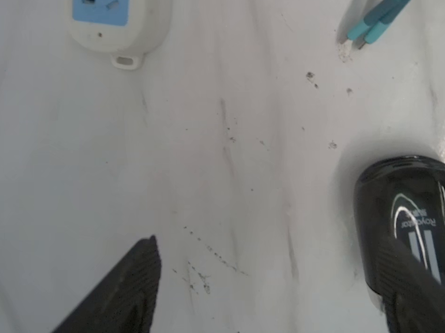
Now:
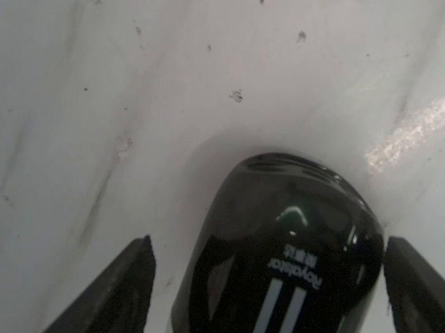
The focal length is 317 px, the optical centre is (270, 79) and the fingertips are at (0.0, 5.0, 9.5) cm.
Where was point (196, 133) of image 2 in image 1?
[322, 179]
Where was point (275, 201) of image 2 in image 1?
[387, 191]
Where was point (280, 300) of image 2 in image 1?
[420, 242]
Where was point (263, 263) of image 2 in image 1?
[399, 227]
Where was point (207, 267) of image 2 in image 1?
[372, 246]
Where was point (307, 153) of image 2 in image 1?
[391, 153]
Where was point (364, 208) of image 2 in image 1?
[441, 168]
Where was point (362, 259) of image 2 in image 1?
out of view
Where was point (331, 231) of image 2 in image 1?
[426, 191]
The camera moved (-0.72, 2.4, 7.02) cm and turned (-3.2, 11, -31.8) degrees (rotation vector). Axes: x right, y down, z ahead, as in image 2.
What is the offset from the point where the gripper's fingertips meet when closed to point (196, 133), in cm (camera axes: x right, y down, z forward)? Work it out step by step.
Same point in image 1: (322, 179)
Lens distortion: small, but non-square pixels can throw off triangulation
Depth ≈ 11.6 cm
Right of the camera = (x - centre x) · depth / focal length = (196 - 270) · 11.6 / 317 = -2.7 cm
Down from the camera = (y - centre y) · depth / focal length = (133 - 79) · 11.6 / 317 = 2.0 cm
From the fingertips = (right, down, depth) - fingertips = (-2.7, 2.0, 11.6) - (0.0, 5.0, 9.5) = (-2.7, -3.0, 2.1) cm
Between the fingers? no
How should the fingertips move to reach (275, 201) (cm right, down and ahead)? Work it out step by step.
Same point in image 1: (387, 191)
Lens distortion: small, but non-square pixels can throw off triangulation
Depth ≈ 9.1 cm
Right of the camera ≈ 0.1 cm
Down from the camera ≈ 3.3 cm
From the fingertips = (right, down, depth) - fingertips = (0.1, 3.3, 9.1) - (0.0, 5.0, 9.5) = (0.1, -1.7, -0.4) cm
Between the fingers? maybe
